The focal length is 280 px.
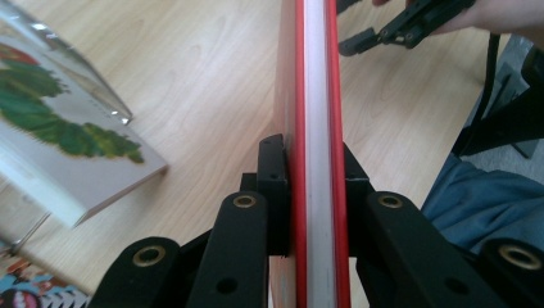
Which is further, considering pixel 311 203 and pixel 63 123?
pixel 63 123

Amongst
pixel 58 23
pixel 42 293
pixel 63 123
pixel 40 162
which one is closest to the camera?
pixel 40 162

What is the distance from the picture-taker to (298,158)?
0.074 metres

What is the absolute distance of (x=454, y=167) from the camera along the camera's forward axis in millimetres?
402

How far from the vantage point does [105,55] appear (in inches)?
11.61

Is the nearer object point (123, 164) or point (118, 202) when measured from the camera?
point (123, 164)

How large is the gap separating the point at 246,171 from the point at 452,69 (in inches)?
13.60

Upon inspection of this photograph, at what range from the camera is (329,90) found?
0.254 ft

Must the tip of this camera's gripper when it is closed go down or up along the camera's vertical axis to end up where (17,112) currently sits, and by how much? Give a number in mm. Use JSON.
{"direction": "up", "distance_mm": 29}

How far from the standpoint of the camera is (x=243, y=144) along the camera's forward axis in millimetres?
321

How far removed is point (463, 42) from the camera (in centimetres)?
42.6

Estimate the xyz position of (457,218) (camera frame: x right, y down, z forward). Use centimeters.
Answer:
(24.5, 8.5, 36.5)

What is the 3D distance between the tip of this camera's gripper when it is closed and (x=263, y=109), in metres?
0.229

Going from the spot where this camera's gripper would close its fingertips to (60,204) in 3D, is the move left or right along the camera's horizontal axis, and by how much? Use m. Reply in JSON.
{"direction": "left", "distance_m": 0.133}

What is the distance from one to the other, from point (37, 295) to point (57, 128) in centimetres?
14.8

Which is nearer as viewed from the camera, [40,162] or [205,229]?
[40,162]

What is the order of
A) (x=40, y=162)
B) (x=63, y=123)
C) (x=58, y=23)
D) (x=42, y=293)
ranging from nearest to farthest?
1. (x=40, y=162)
2. (x=63, y=123)
3. (x=42, y=293)
4. (x=58, y=23)

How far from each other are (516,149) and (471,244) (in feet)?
4.316

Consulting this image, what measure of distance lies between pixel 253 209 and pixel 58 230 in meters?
0.285

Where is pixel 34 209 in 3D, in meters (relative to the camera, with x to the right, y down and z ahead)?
(-0.226, 0.053, 0.262)

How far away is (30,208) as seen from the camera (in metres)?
0.261

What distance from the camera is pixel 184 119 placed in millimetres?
307

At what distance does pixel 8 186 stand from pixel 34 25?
0.575ft

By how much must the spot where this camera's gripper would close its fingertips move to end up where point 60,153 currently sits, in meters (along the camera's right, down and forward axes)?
(-0.149, -0.002, 0.070)

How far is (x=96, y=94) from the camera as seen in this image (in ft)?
0.909

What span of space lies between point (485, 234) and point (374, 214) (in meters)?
0.369

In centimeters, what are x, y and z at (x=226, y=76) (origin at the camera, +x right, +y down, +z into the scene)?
(-5.3, -9.1, 32.6)
